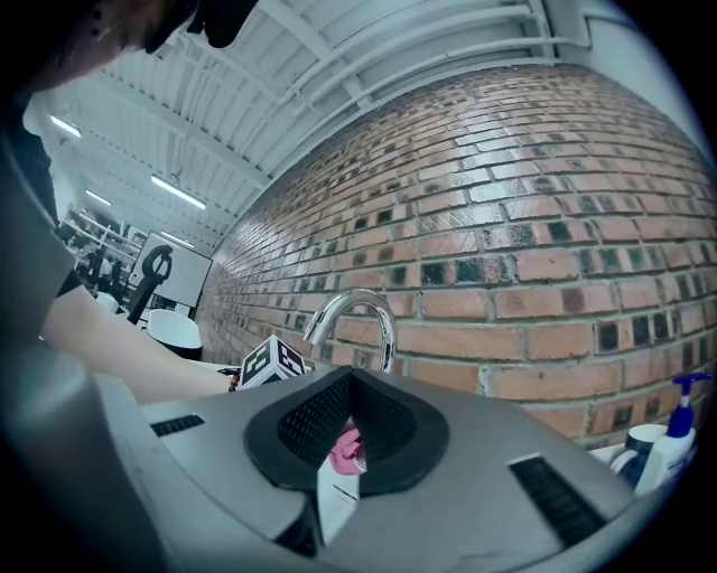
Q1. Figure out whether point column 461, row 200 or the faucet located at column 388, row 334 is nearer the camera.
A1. The faucet located at column 388, row 334, I think.

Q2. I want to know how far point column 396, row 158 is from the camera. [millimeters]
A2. Somewhere near 505 mm.

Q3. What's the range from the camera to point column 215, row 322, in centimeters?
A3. I'd estimate 119.0 cm.

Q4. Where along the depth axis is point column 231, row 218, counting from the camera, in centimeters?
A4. 311.7 cm or so.

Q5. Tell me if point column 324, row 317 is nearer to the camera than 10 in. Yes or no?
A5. yes

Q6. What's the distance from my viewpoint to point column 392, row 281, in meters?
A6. 0.357 m.

